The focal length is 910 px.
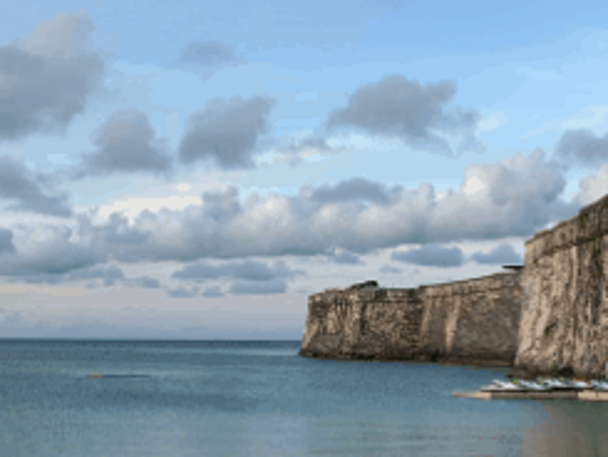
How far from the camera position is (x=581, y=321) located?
77.2 m

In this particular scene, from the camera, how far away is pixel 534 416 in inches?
2101

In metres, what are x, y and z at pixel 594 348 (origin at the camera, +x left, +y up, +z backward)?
(-22.67, -9.67, -74.61)

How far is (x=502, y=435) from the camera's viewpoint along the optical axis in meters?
42.0

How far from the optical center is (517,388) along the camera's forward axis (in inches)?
2720

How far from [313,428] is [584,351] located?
125ft

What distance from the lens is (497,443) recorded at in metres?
38.9

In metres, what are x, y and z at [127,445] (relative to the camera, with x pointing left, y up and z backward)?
(7.23, -8.93, -36.42)

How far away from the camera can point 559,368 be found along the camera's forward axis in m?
80.6

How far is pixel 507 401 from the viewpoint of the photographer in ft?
218

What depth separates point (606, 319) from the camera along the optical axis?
73.0 meters

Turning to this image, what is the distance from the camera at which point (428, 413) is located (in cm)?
5479

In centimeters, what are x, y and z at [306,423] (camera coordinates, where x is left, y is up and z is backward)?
(-9, -1028, -4772)
